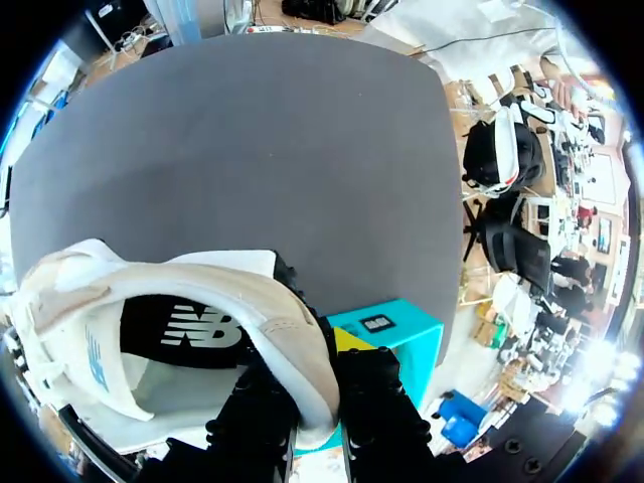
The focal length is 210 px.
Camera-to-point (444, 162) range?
44.8 cm
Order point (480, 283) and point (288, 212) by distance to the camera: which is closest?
point (288, 212)
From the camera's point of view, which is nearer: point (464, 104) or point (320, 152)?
point (320, 152)
